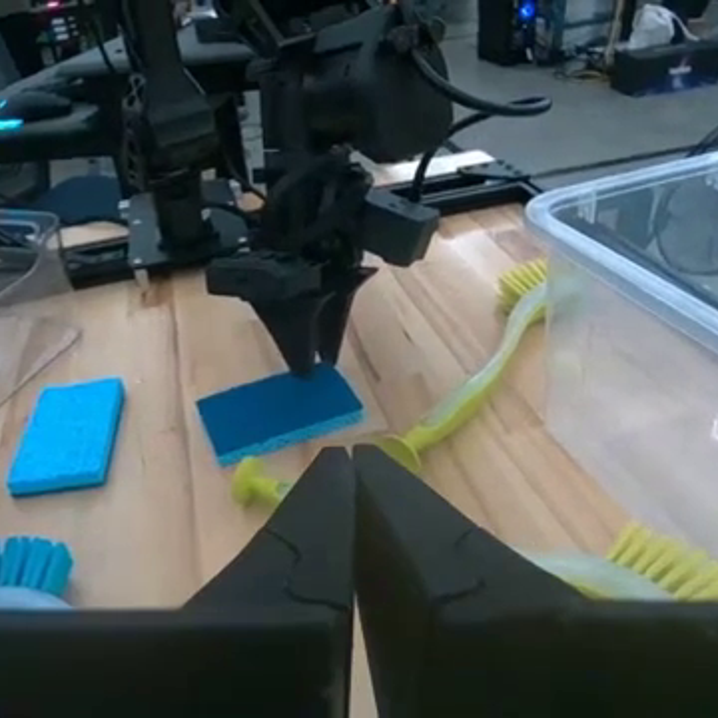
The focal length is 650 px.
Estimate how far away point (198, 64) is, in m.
0.897
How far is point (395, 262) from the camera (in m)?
0.411
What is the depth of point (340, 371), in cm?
49.5
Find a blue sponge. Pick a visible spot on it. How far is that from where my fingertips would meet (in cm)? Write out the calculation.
Where the fingertips would meet: pixel (351, 473), depth: about 10.9 cm
Blue sponge: pixel (276, 411), depth: about 44.9 cm
Forward = object depth - fingertip depth = 44.9 - 10.9 = 34.0 cm
Right of the fingertips: about -1.9 cm
Down from the fingertips: about 1.5 cm
Total distance = sqrt(forward^2 + right^2 + down^2) = sqrt(34.0^2 + (-1.9)^2 + 1.5^2) = 34.1 cm
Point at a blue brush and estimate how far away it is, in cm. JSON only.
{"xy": [30, 565], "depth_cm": 33.9}
